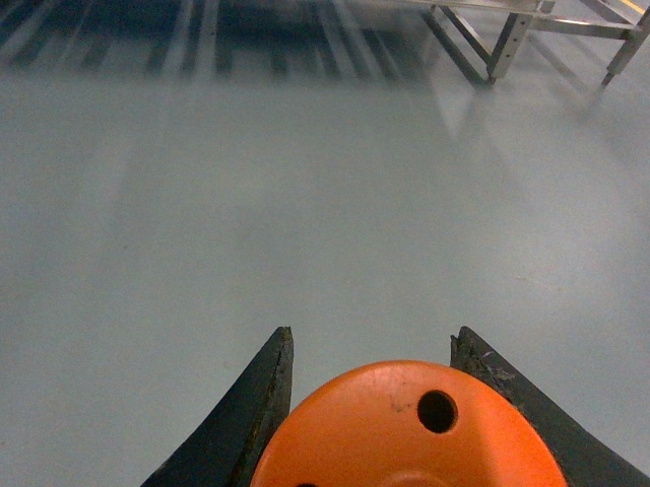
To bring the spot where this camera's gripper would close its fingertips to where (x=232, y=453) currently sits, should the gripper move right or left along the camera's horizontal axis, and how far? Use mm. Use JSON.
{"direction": "left", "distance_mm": 24}

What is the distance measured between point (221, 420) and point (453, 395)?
43 mm

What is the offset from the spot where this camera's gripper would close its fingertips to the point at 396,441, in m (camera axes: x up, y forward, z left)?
(-0.006, -0.040, -0.001)

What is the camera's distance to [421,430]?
2.42 inches

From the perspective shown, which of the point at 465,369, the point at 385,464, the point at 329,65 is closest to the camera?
the point at 385,464

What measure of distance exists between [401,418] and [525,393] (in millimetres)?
23

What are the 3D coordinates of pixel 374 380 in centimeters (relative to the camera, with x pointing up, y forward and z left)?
(-2.1, 6.7, -0.7)

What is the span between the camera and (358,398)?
6.6 cm

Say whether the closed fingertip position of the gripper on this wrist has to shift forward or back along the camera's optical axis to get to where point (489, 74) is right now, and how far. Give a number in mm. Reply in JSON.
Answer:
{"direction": "forward", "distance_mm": 1341}

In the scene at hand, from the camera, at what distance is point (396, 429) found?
62mm

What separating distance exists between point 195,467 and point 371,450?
0.026 meters

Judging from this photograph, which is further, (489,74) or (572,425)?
(489,74)

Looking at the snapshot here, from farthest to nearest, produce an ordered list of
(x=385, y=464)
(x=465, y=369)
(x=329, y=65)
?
(x=329, y=65)
(x=465, y=369)
(x=385, y=464)

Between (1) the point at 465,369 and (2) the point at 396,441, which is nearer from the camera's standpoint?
(2) the point at 396,441

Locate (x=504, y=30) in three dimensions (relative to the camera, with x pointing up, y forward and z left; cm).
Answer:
(73.8, 133.8, -57.5)

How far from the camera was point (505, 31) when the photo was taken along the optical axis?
1332 mm

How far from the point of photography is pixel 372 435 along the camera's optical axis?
0.203ft

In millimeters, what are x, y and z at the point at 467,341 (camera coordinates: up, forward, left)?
(-19, 85, -29)

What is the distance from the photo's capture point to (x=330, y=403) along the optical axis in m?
0.066

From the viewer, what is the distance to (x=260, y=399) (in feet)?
0.227

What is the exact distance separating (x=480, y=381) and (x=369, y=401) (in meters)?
0.023

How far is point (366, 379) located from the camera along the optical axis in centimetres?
6.8

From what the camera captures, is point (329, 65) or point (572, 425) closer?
point (572, 425)

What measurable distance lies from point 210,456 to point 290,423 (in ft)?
0.135

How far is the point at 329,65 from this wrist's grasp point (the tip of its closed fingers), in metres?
1.427

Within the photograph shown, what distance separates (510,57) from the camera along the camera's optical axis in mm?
1375
